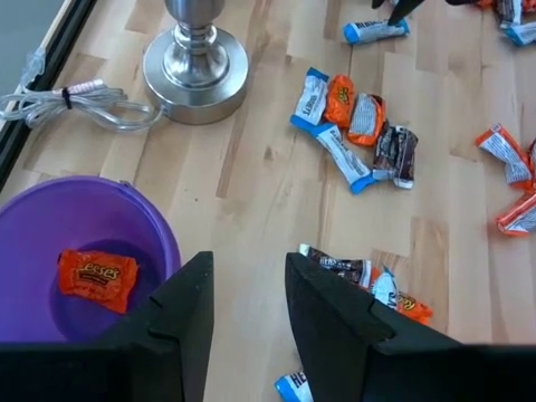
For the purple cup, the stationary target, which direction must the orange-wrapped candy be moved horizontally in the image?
Left.

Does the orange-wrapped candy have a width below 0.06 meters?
Yes.

